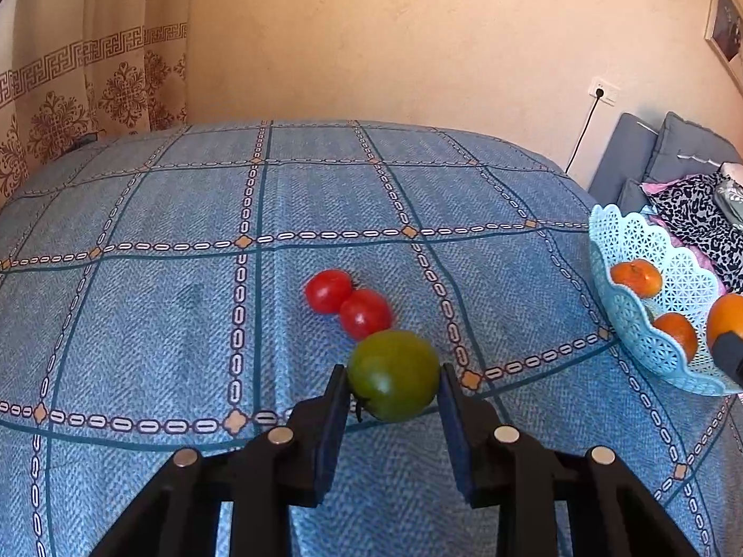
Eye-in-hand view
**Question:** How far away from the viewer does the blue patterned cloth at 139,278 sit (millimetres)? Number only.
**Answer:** 168

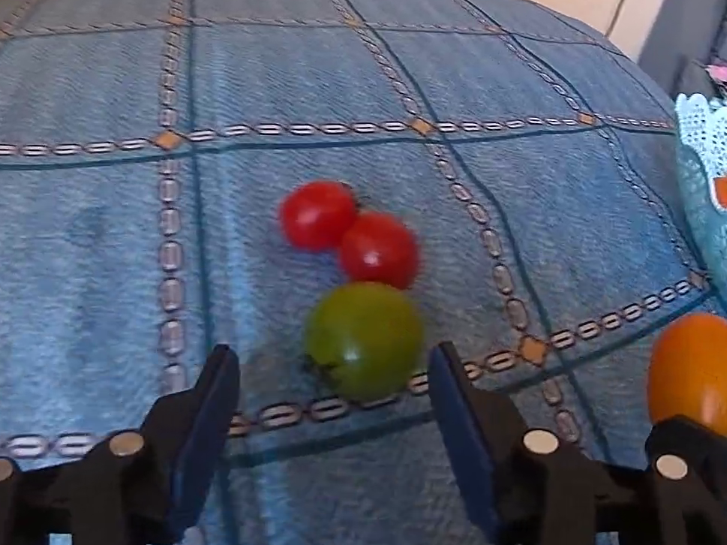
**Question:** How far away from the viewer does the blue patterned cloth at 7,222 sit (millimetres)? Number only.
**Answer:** 149

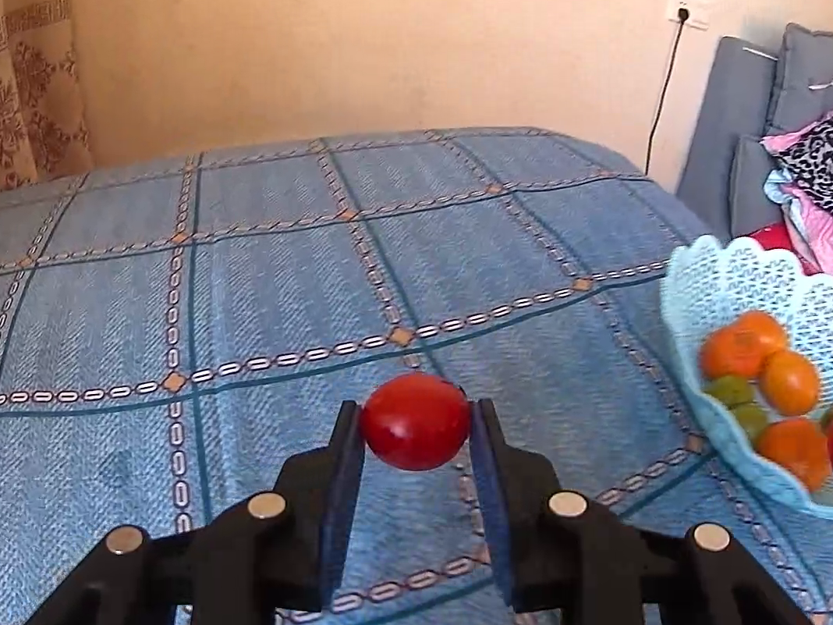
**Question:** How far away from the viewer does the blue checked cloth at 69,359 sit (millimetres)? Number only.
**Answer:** 221

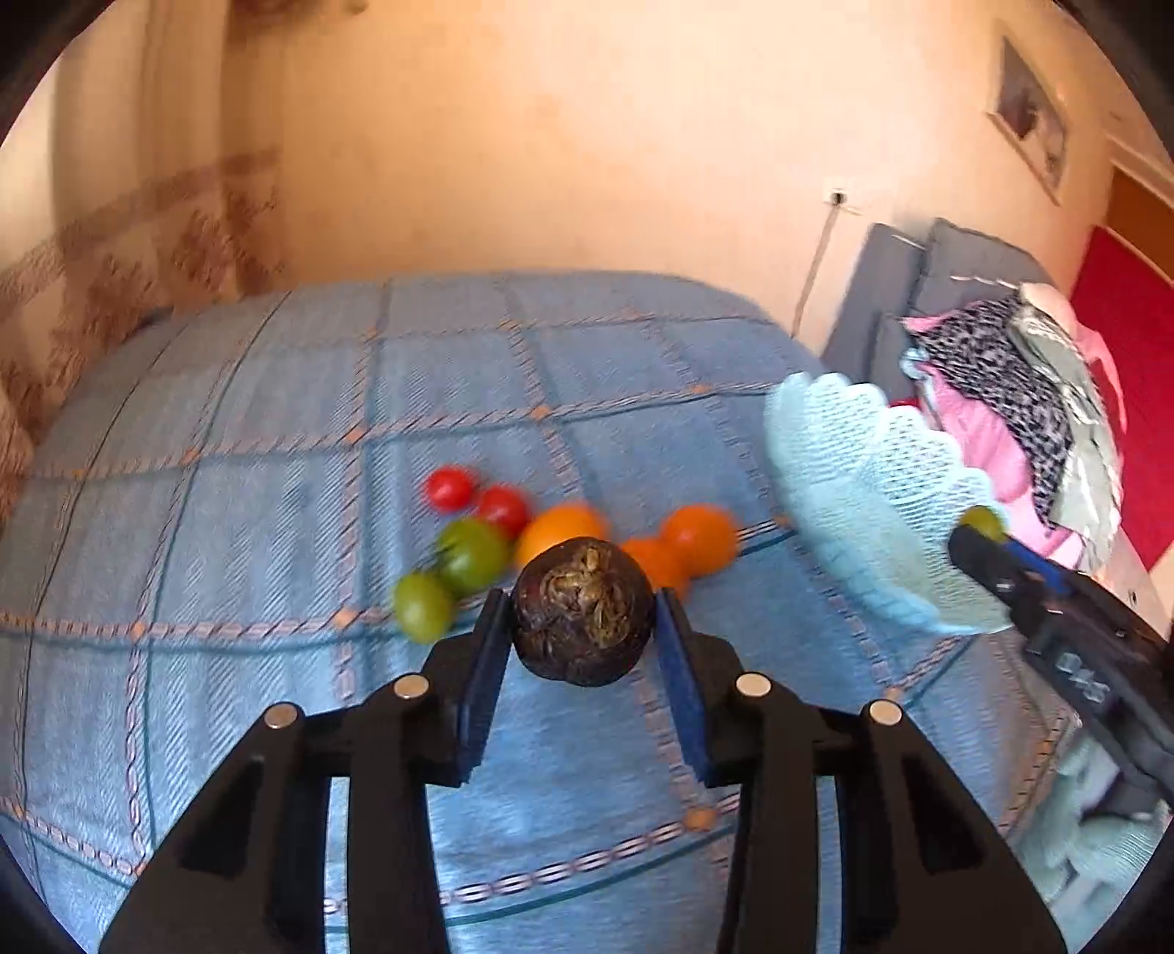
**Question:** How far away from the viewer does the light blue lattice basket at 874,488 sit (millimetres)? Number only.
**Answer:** 301

